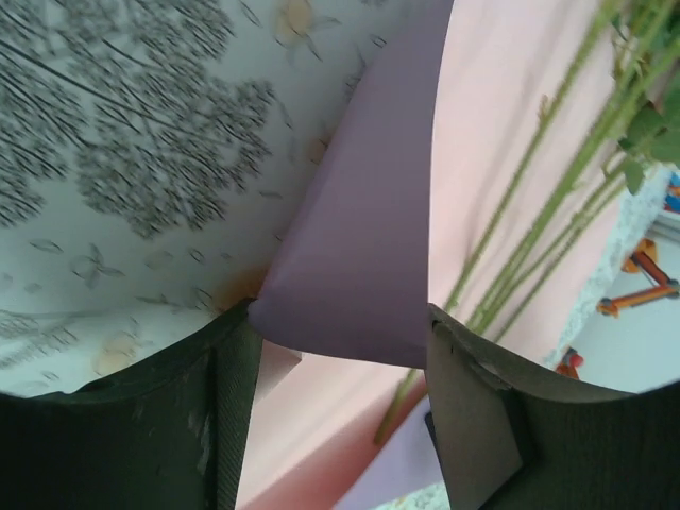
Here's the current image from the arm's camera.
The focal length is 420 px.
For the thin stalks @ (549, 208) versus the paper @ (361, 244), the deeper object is the thin stalks.
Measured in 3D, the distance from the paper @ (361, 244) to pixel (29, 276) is 9.2 cm.
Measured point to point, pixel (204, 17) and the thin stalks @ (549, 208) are 31.9 cm apart.
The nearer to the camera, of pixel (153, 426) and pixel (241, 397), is pixel (153, 426).
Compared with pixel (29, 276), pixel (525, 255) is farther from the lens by 25.0 cm.
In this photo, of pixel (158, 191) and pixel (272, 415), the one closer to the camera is pixel (158, 191).
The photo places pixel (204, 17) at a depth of 10.4 cm.
